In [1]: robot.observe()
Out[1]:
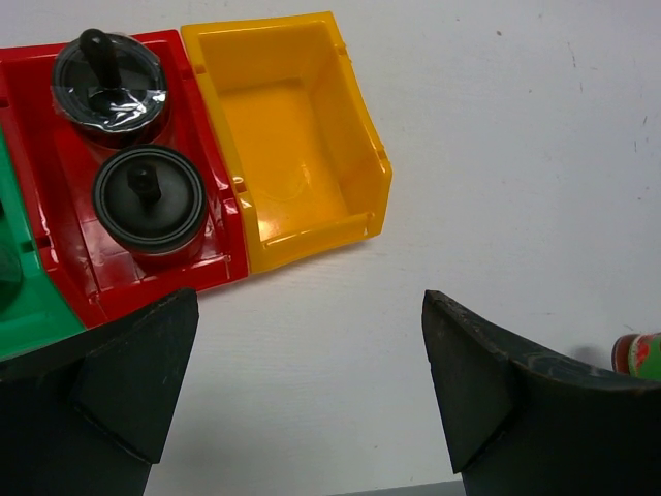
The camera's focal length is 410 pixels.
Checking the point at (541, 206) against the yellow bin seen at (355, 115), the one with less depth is the yellow bin seen at (355, 115).
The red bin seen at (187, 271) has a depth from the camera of 29.0 centimeters.
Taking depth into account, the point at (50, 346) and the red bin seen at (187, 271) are 20.3 centimeters apart.
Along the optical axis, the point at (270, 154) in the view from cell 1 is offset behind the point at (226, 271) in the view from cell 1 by 6.0 centimeters.
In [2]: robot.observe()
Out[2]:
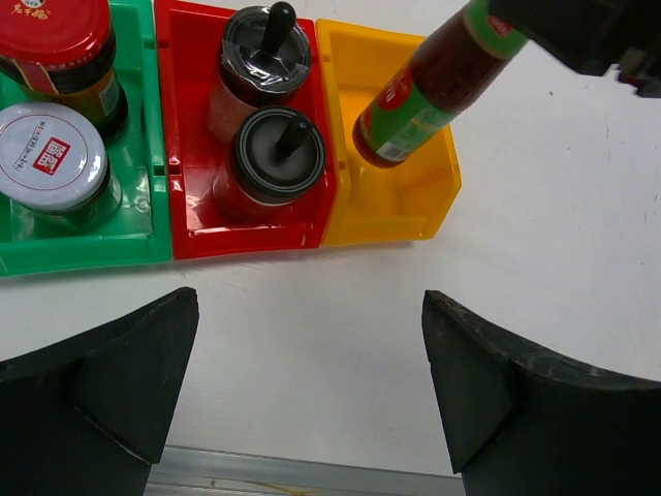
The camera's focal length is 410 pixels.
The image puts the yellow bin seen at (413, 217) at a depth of 37.5 centimeters.
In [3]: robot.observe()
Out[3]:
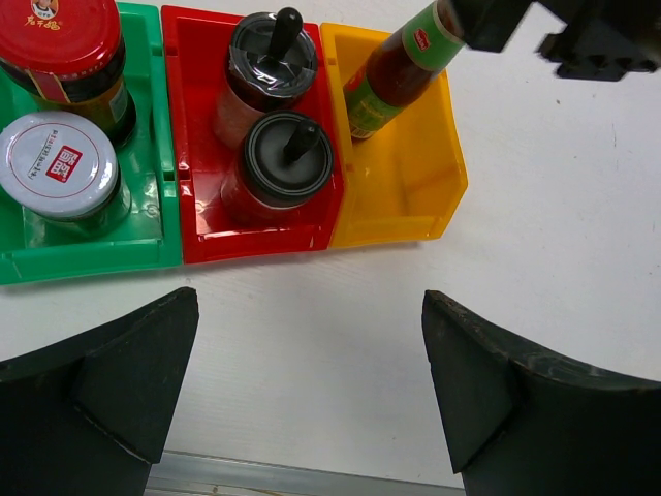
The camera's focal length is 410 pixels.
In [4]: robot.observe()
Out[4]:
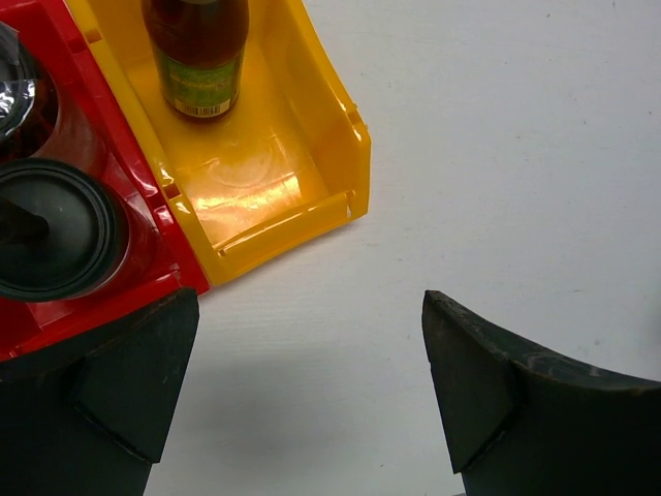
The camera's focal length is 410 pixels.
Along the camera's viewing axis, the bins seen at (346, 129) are 24.3 centimeters out.
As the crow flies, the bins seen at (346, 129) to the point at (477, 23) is 20.9 centimeters.
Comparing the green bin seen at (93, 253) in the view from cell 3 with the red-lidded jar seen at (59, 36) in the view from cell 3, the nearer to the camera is the red-lidded jar.
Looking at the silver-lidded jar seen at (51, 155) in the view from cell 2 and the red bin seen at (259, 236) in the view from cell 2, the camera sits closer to the silver-lidded jar.
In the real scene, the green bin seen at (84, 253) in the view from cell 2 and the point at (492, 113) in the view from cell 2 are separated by 45.7 centimeters, point to point.
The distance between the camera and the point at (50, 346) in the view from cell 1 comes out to 9.0 centimeters.
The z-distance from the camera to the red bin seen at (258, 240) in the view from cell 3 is 32.0 centimeters.
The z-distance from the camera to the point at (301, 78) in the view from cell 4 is 26.3 centimeters.
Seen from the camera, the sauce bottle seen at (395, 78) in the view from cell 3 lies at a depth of 30.6 centimeters.
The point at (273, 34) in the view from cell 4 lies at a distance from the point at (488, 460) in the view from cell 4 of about 27.2 centimeters.
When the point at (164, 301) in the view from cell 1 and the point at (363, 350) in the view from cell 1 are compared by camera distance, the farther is the point at (363, 350) in the view from cell 1.
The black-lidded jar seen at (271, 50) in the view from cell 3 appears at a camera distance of 26.0 centimeters.
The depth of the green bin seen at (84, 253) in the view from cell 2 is 27.7 centimeters.
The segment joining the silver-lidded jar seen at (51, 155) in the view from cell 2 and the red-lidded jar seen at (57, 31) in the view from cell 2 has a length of 6.5 centimeters.
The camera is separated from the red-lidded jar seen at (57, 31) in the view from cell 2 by 19.9 centimeters.
